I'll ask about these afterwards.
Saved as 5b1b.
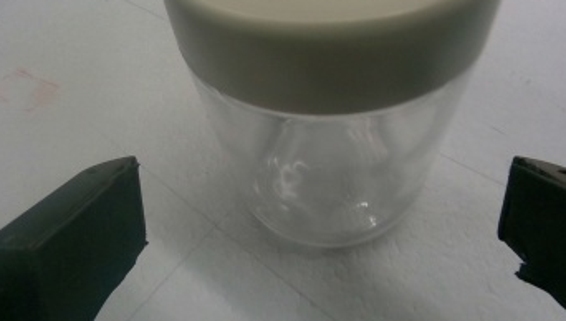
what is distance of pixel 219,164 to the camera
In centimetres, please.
18.6
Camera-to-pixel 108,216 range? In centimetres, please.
7.4
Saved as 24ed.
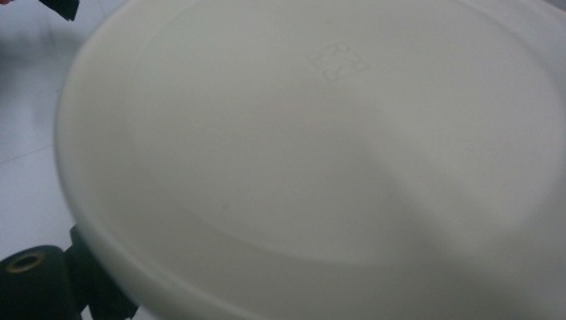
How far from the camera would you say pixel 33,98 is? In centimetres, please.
24.4
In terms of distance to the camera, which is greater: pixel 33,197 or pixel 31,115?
pixel 31,115
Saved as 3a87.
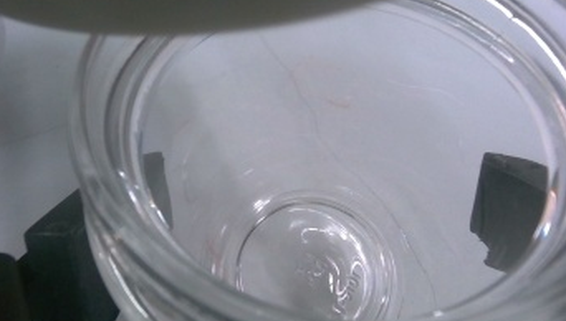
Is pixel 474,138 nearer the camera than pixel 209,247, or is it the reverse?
pixel 209,247
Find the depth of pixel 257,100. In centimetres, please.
24.2
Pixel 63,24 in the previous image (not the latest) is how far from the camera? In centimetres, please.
30.4
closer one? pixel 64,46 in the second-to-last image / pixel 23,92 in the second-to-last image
pixel 23,92 in the second-to-last image
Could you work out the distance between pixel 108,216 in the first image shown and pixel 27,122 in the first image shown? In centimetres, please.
18.7
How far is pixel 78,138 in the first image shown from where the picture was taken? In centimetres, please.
20.5
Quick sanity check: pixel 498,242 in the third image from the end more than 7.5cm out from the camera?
Yes.
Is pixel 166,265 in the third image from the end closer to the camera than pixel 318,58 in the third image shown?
Yes.
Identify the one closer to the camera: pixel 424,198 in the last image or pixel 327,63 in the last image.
pixel 424,198 in the last image
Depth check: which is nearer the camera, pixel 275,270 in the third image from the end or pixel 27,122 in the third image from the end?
pixel 275,270 in the third image from the end
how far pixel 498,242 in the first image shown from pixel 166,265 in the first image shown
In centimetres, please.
14.3
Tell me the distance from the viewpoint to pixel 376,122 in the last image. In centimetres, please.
24.0
